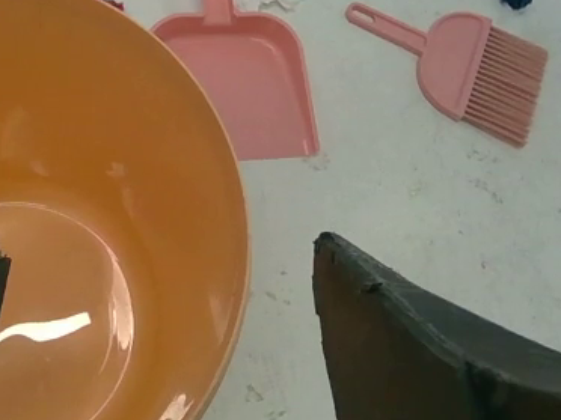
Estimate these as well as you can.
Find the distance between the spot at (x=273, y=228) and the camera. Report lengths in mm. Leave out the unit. 532
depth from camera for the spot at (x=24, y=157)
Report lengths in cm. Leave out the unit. 36.5
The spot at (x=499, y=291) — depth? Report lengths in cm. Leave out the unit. 57.1
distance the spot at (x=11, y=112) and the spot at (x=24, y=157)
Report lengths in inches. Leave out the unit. 1.7
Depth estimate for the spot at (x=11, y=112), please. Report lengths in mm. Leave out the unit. 329
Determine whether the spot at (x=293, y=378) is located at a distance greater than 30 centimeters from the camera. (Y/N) Y
